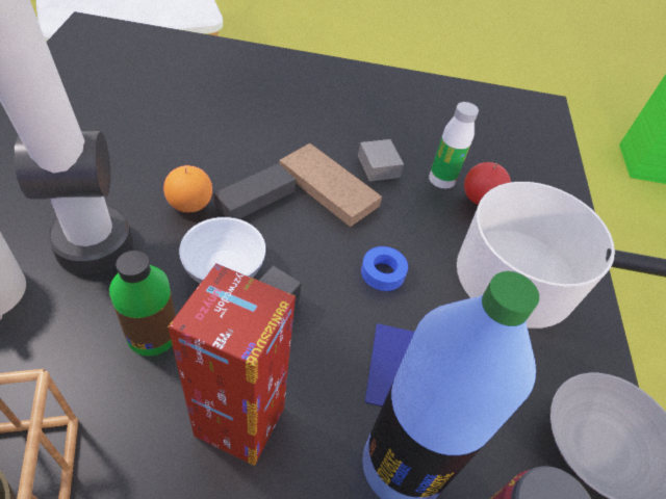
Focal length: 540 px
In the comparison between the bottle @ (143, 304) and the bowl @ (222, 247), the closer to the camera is the bottle.
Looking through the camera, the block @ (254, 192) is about 75.0 centimetres away.
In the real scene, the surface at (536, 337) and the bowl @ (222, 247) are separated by 41.5 centimetres, point to point.
